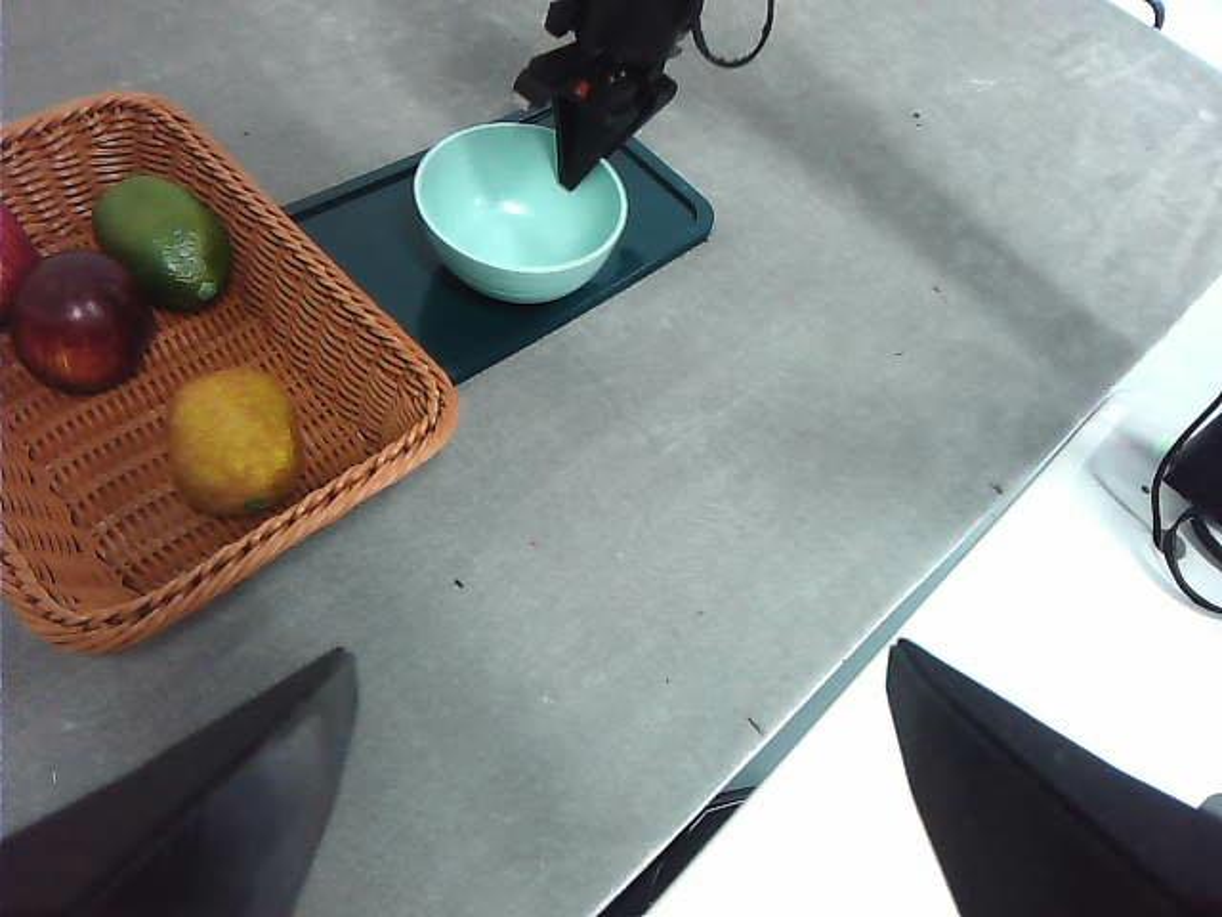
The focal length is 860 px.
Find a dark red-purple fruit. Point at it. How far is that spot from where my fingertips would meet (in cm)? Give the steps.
Where the fingertips would meet: at (632, 667), depth ≈ 12.3 cm
Dark red-purple fruit: at (79, 319), depth ≈ 39.9 cm
Ahead = object depth - fingertip depth = 39.9 - 12.3 = 27.6 cm
Right of the fingertips ≈ -25.1 cm
Down from the fingertips ≈ -9.3 cm
Total distance = √(ahead² + right² + down²) = √(27.6² + (-25.1)² + (-9.3)²) = 38.4 cm
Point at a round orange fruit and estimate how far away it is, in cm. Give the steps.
Pixel: (231, 440)
Opposite edges: (219, 371), (245, 511)
Size in the image = √((245 - 219)² + (511 - 371)²) = 142 px
Physical size ≈ 6.6 cm
Depth = focal length × physical size / size in the image = 860 × 6.6 / 142 = 40.0 cm
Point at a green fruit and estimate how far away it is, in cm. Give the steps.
Pixel: (163, 239)
Opposite edges: (118, 183), (215, 297)
Size in the image = √((215 - 118)² + (297 - 183)²) = 150 px
Physical size ≈ 7.3 cm
Depth = focal length × physical size / size in the image = 860 × 7.3 / 150 = 41.9 cm
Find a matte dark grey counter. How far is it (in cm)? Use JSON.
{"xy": [766, 440], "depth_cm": 50.8}
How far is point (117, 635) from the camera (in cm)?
33.1
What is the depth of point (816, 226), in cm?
62.0
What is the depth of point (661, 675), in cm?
42.0
